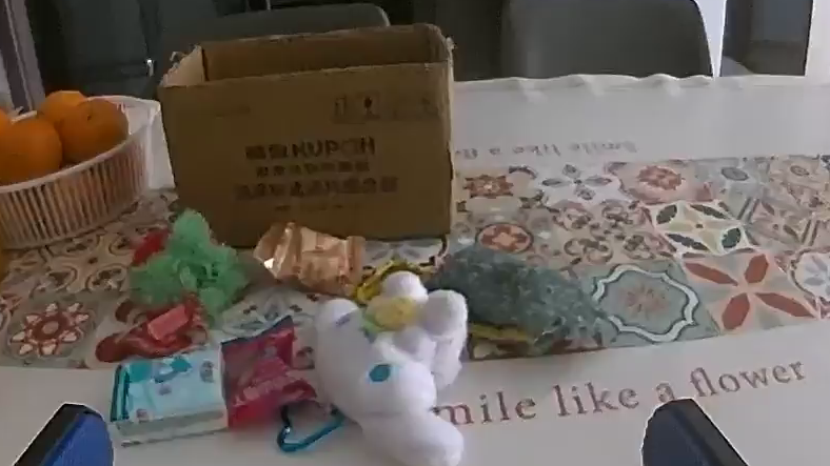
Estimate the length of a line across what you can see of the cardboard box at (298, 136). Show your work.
Physical size ~ 22.4 cm
Opposite edges: (168, 143), (451, 129)
Size in pixels = sqrt((451 - 168)**2 + (143 - 129)**2) = 283 px
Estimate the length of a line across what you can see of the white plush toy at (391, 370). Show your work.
Physical size ~ 8.4 cm
Opposite edges: (315, 368), (457, 373)
Size in pixels = sqrt((457 - 315)**2 + (373 - 368)**2) = 142 px
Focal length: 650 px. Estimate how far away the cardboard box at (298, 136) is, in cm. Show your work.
Depth = focal length * physical size / size in pixels = 650 * 22.4 / 283 = 51.4 cm
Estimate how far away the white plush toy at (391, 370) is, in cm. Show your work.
Depth = focal length * physical size / size in pixels = 650 * 8.4 / 142 = 38.5 cm
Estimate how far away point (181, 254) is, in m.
0.456
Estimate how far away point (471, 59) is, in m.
1.966
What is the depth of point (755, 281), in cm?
45.4
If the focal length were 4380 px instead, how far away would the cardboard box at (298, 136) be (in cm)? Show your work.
Depth = focal length * physical size / size in pixels = 4380 * 22.4 / 283 = 346.7 cm
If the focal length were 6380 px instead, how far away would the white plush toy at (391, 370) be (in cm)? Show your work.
Depth = focal length * physical size / size in pixels = 6380 * 8.4 / 142 = 377.4 cm
